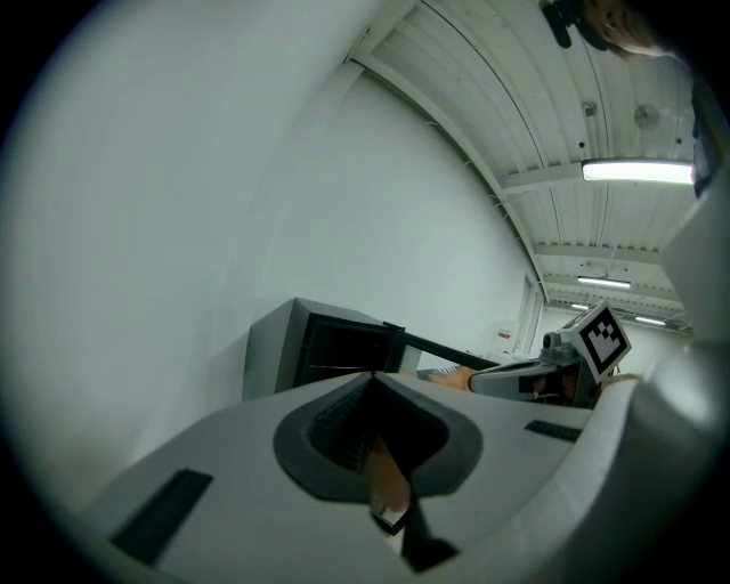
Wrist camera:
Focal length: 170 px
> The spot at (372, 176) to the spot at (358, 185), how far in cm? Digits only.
12.5
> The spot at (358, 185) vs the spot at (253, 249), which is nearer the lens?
spot at (253, 249)
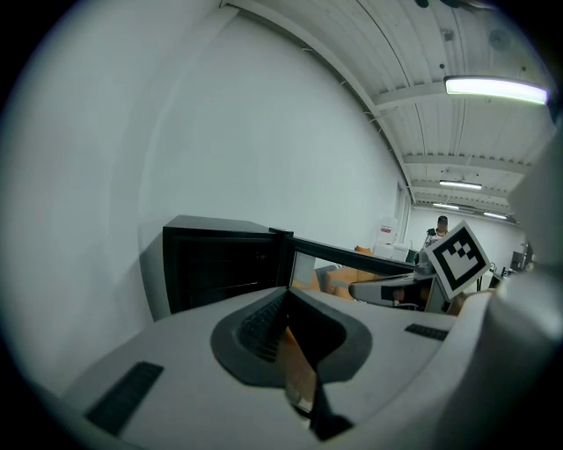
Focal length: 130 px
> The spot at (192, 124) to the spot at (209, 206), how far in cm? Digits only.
42.4
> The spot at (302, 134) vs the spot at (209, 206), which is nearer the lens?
spot at (209, 206)
